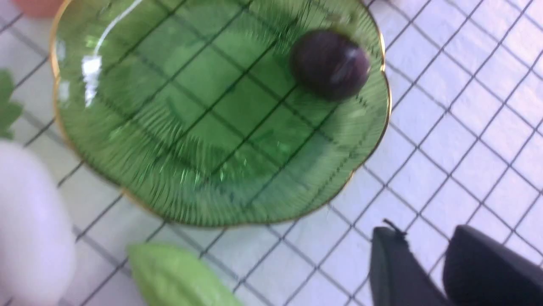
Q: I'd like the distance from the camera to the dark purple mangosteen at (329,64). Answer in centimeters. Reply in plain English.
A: From the viewpoint of this photo, the dark purple mangosteen at (329,64) is 30.0 cm away.
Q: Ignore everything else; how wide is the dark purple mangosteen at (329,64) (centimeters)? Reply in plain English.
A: The width across the dark purple mangosteen at (329,64) works out to 6.5 cm.
